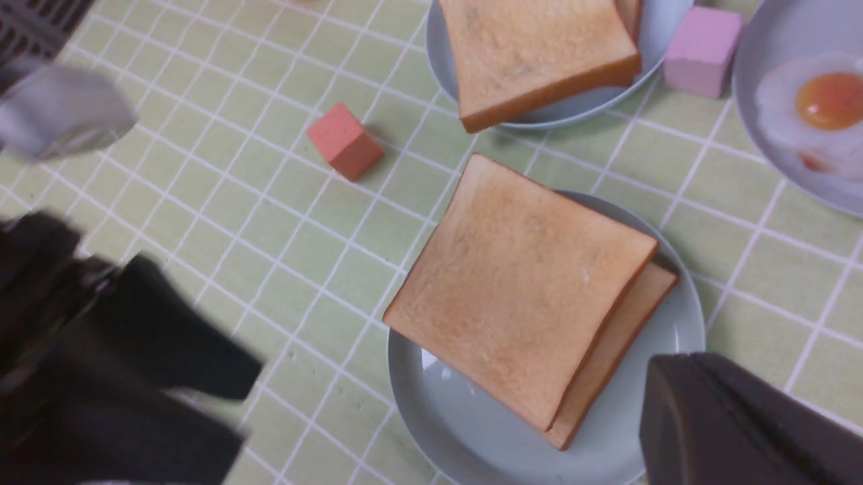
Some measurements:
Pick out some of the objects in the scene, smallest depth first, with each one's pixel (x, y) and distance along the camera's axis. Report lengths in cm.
1. toasted bread slice: [655, 283]; 33.4 cm
2. toasted bread slice: [516, 281]; 33.8 cm
3. fried egg: [811, 108]; 35.0 cm
4. pink cube: [699, 57]; 35.5 cm
5. gray plate: [470, 436]; 37.1 cm
6. gray plate: [779, 31]; 37.2 cm
7. toasted bread slice: [513, 58]; 40.2 cm
8. gray plate: [661, 19]; 40.5 cm
9. pink cube: [340, 138]; 43.6 cm

